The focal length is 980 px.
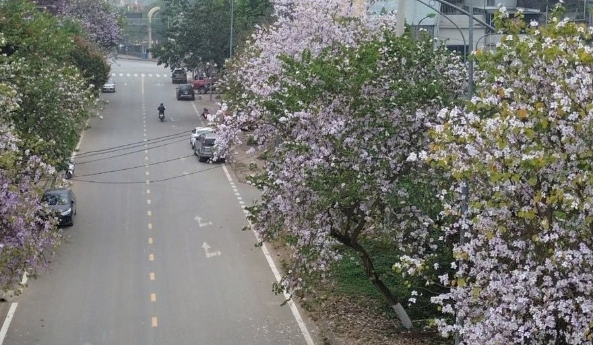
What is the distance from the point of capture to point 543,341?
12.1m

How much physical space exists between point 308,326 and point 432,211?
5.34m

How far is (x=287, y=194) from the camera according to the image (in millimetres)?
20992

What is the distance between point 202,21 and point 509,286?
55765mm

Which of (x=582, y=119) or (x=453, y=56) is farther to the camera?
(x=453, y=56)

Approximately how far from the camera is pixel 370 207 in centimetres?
2049

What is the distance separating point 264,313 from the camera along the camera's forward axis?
2457 centimetres

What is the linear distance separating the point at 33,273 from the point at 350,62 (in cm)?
798

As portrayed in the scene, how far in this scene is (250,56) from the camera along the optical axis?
1642 inches

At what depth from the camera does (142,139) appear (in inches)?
2083

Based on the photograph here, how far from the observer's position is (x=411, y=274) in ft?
43.1

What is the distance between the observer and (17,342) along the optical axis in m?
21.9

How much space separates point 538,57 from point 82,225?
2286cm

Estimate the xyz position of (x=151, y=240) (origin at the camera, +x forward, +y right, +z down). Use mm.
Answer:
(31337, -4668, 2195)

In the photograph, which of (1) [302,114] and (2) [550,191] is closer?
(2) [550,191]

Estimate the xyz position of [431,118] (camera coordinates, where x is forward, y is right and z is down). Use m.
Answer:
(20.19, 2.71, -1.10)

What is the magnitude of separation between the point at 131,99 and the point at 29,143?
168 ft

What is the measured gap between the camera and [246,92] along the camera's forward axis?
29.0 metres

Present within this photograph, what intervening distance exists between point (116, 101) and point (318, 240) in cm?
5216

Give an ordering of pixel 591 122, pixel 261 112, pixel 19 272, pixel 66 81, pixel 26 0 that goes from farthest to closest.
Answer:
pixel 26 0, pixel 66 81, pixel 261 112, pixel 19 272, pixel 591 122

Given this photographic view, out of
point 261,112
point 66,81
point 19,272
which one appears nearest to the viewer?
point 19,272

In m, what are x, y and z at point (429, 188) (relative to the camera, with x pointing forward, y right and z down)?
(19.84, 2.62, 0.31)

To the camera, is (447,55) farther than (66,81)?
No
